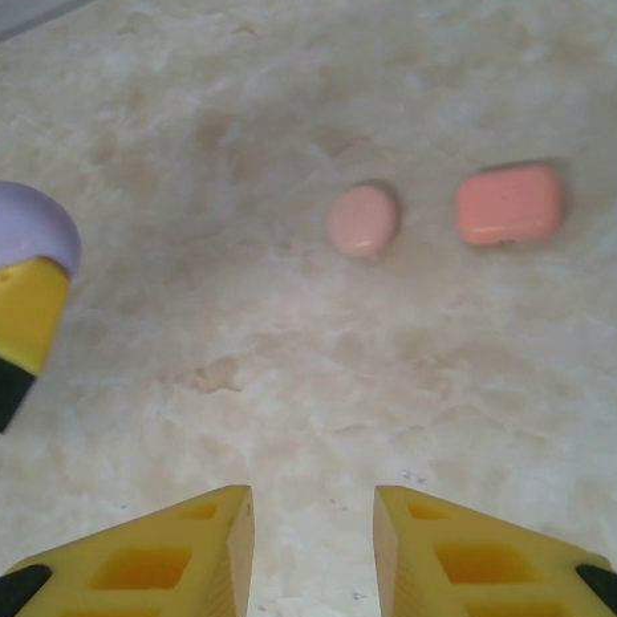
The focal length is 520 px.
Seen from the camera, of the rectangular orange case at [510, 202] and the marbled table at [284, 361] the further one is the marbled table.
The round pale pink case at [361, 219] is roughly 5cm across.
